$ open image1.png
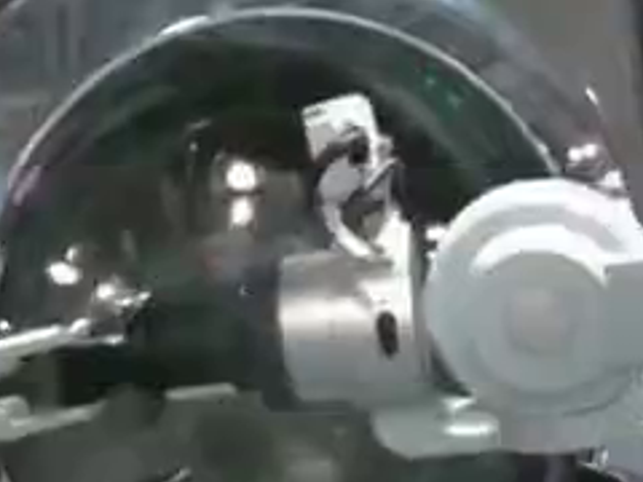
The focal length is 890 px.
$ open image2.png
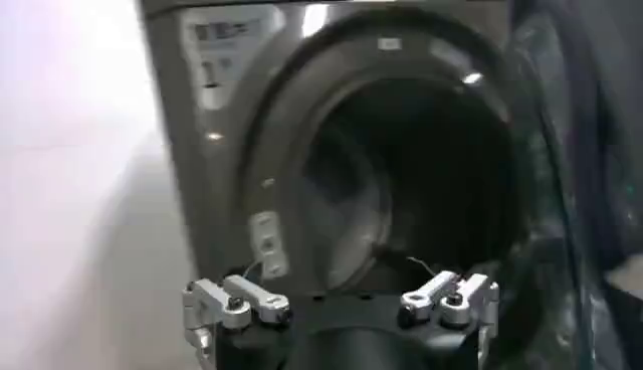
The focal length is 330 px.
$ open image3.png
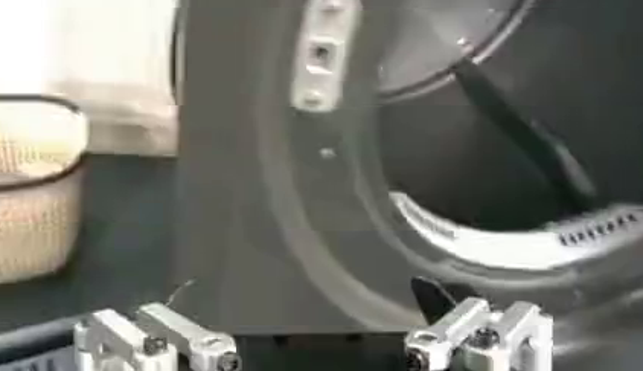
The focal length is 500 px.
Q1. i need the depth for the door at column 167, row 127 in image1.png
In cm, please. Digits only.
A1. 58.3

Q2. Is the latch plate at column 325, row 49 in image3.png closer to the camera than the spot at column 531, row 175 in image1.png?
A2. Yep

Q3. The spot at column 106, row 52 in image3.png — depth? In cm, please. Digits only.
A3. 105.9

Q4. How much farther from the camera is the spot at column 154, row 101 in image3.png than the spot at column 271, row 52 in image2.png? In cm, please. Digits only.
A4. 73.6

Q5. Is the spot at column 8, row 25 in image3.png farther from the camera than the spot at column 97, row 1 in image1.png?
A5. Yep

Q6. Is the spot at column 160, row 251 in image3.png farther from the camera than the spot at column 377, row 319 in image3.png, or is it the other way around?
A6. spot at column 160, row 251 in image3.png

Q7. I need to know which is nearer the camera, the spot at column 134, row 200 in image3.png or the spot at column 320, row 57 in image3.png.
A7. spot at column 320, row 57 in image3.png

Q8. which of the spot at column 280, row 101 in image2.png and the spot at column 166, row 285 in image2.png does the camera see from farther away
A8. spot at column 166, row 285 in image2.png

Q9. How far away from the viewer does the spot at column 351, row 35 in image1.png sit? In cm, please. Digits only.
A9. 59.1

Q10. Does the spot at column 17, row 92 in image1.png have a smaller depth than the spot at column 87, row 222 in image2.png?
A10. Yep

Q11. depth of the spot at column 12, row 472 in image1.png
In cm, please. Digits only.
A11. 54.2

